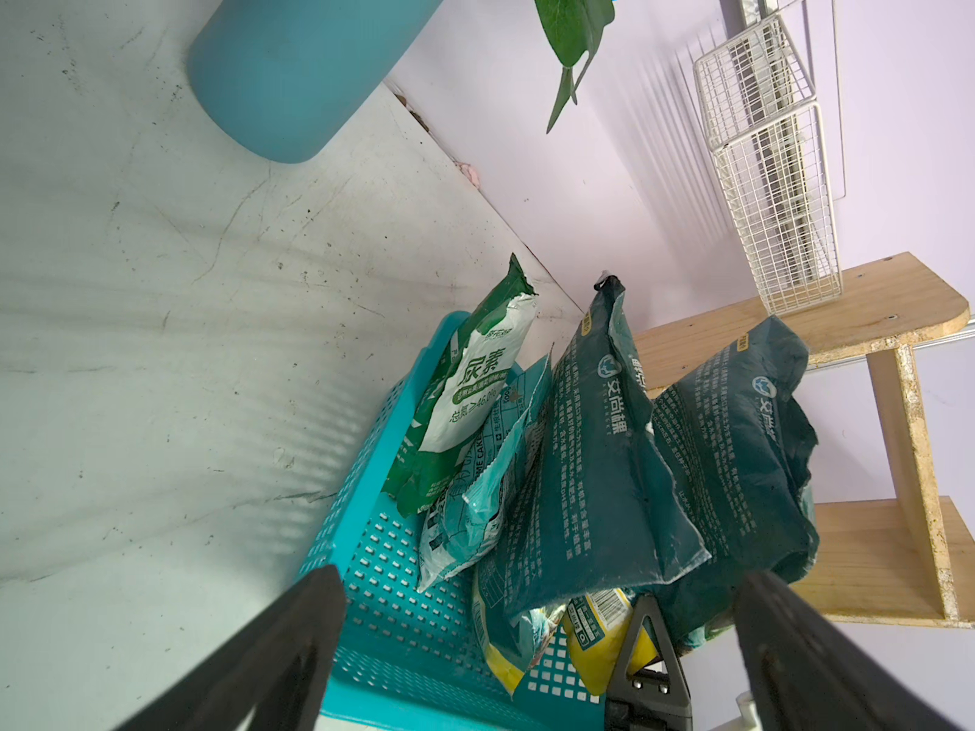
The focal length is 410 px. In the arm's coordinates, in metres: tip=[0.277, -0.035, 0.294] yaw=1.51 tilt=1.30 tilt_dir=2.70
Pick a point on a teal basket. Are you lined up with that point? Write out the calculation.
Teal basket: pixel (398, 633)
Spot straight below the gripper: (155, 649)
Gap right in the image ≈ 0.160 m
Gap up in the image ≈ 0.018 m
Image right, in the arm's axes = (cos(yaw), sin(yaw)) = (cos(1.51), sin(1.51)) = (0.061, 0.998)
Image up, in the arm's axes = (-sin(yaw), cos(yaw)) = (-0.998, 0.061)
Move = gap right × image right + gap up × image up = 0.160 × (0.061, 0.998) + 0.018 × (-0.998, 0.061) = (-0.008, 0.161) m
Goal = tip + move = (0.277, -0.035) + (-0.008, 0.161) = (0.269, 0.126) m
Length of the move = √((-0.008)² + 0.161²) = 0.161 m
Lined up (within 0.02 m)? 0.161 ≥ 0.02, so no
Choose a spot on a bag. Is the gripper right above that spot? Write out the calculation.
Bag: pixel (467, 382)
Spot straight below the gripper: (155, 649)
Gap right in the image ≈ 0.069 m
Gap up in the image ≈ 0.140 m
Image right, in the arm's axes = (cos(yaw), sin(yaw)) = (cos(1.51), sin(1.51)) = (0.061, 0.998)
Image up, in the arm's axes = (-sin(yaw), cos(yaw)) = (-0.998, 0.061)
Move = gap right × image right + gap up × image up = 0.069 × (0.061, 0.998) + 0.140 × (-0.998, 0.061) = (-0.136, 0.077) m
Goal = tip + move = (0.277, -0.035) + (-0.136, 0.077) = (0.141, 0.042) m
Length of the move = √((-0.136)² + 0.077²) = 0.156 m
Lined up (within 0.02 m)? 0.156 ≥ 0.02, so no
